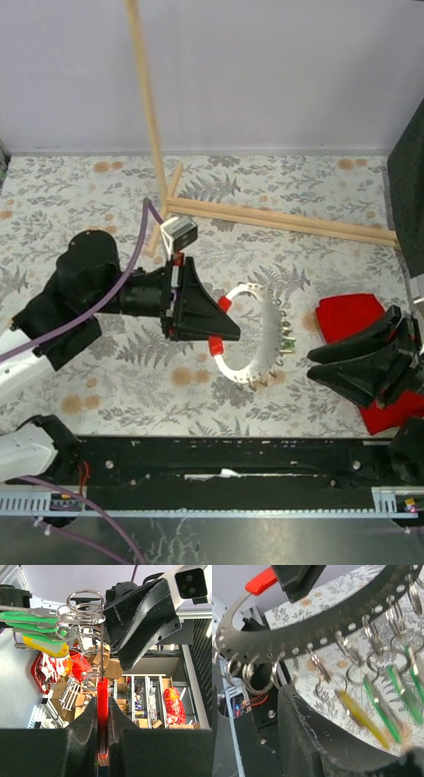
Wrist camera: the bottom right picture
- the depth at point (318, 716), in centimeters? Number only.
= 10.4
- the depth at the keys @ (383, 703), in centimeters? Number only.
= 57.5
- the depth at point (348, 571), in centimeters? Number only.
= 90.4
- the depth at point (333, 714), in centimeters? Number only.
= 59.0
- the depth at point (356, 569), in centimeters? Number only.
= 87.4
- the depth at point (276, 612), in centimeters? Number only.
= 85.3
